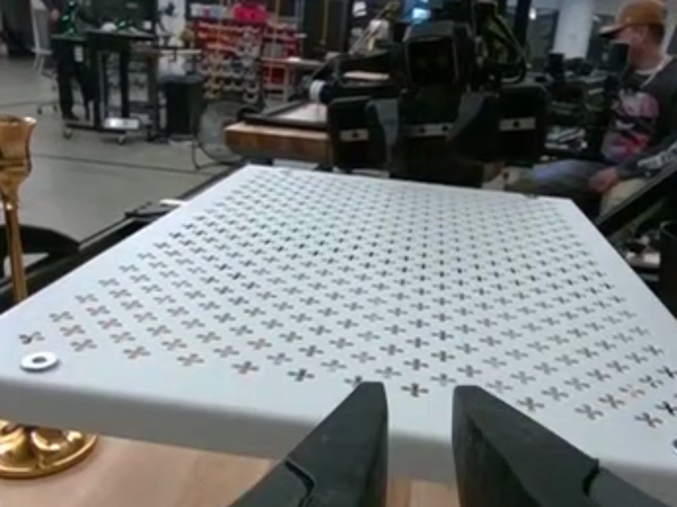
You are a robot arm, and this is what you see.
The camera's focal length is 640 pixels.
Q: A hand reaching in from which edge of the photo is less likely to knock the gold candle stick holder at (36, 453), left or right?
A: right
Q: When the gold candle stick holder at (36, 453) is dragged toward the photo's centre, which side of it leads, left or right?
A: right
